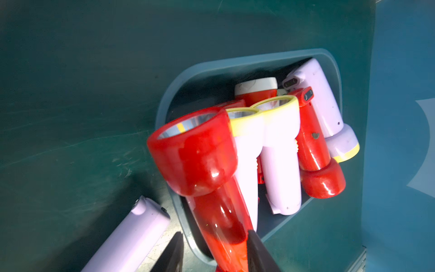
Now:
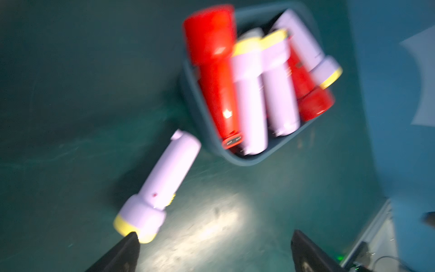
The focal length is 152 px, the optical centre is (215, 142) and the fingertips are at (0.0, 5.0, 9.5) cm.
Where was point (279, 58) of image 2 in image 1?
[288, 134]
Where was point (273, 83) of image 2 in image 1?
[276, 160]
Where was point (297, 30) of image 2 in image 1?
[319, 90]
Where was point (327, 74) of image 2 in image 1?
[346, 148]
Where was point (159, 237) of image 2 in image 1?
out of view
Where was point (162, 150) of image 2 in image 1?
[115, 224]
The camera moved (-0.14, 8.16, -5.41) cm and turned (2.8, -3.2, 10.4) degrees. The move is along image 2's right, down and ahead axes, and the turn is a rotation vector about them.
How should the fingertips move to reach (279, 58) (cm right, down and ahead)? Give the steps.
In image 1: (288, 134)
Lens distortion: small, but non-square pixels can throw off triangulation
Estimated depth ~ 19.5 cm
Right of the camera ~ 8.2 cm
Down from the camera ~ -10.1 cm
Offset = (right, down, depth) - fingertips = (8.2, -10.1, 19.5) - (0.0, 5.0, 9.5) = (8.2, -15.1, 10.0) cm
Between the fingers? no
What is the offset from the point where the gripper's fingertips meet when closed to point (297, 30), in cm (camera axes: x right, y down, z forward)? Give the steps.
In image 1: (319, 90)
Lens distortion: small, but non-square pixels can throw off triangulation
Estimated depth ~ 22.2 cm
Right of the camera ~ 12.1 cm
Down from the camera ~ -15.3 cm
Offset = (right, down, depth) - fingertips = (12.1, -15.3, 22.2) - (0.0, 5.0, 9.5) = (12.1, -20.3, 12.7) cm
Between the fingers? no
